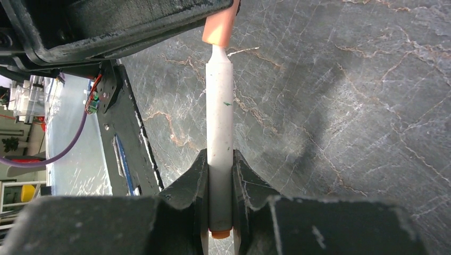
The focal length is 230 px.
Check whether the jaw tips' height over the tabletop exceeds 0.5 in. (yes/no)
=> yes
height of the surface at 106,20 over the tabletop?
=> about 4.2 in
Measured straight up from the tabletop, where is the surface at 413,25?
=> about 0.0 in
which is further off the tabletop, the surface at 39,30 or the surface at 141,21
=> the surface at 39,30
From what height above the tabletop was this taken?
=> about 5.4 in
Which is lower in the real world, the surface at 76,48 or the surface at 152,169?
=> the surface at 152,169
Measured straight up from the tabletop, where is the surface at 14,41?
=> about 5.2 in
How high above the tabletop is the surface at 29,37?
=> about 5.1 in
